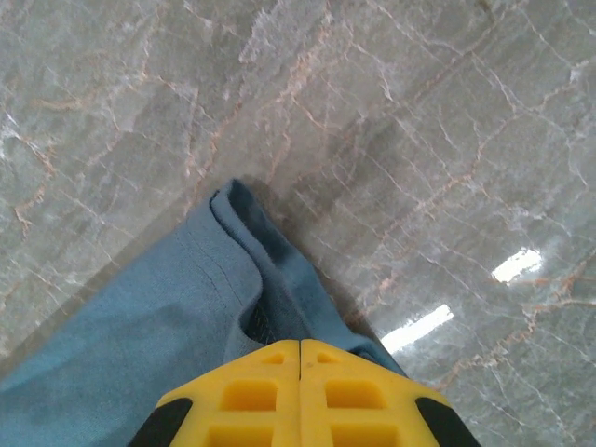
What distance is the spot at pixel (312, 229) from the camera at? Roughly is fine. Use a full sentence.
The spot at pixel (312, 229) appears at a camera distance of 0.15 m.
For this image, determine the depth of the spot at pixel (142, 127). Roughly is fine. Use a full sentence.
The distance from the camera to the spot at pixel (142, 127) is 0.15 m.
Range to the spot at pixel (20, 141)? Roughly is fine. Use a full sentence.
From the viewpoint of this photo, the spot at pixel (20, 141) is 0.16 m away.
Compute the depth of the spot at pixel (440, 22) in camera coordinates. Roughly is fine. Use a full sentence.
The spot at pixel (440, 22) is at a depth of 0.13 m.
